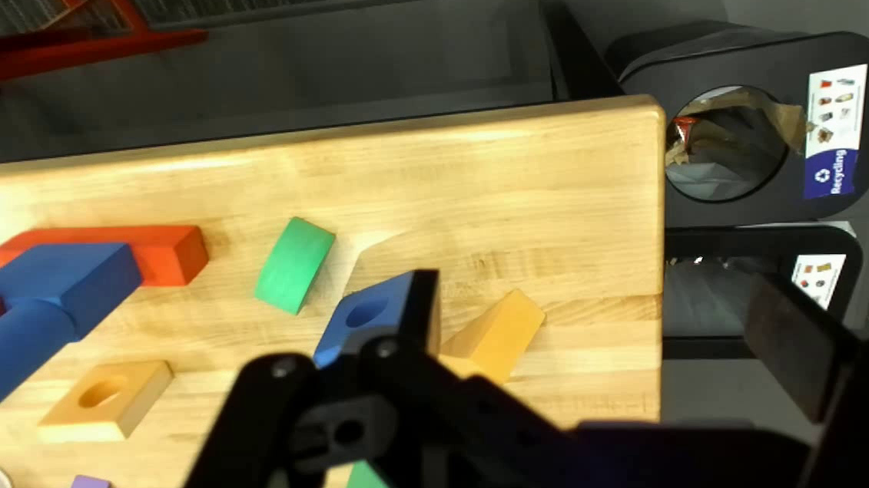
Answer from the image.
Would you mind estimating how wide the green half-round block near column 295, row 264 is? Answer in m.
Looks like 0.038 metres.
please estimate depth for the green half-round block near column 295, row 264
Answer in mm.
The camera is 430 millimetres from the green half-round block near column 295, row 264.
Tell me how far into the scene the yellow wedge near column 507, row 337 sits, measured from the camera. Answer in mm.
456 millimetres from the camera.
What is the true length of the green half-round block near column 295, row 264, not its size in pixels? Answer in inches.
Approximately 2.8 inches.
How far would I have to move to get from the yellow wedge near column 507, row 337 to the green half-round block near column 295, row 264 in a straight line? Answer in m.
Looks like 0.175 metres.
